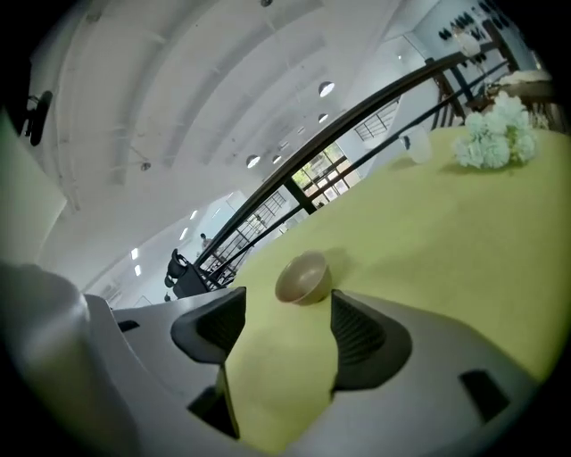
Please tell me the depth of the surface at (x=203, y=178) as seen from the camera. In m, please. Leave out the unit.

3.84

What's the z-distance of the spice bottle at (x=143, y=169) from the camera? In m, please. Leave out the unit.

Spice bottle not found

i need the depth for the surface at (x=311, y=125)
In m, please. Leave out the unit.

4.95

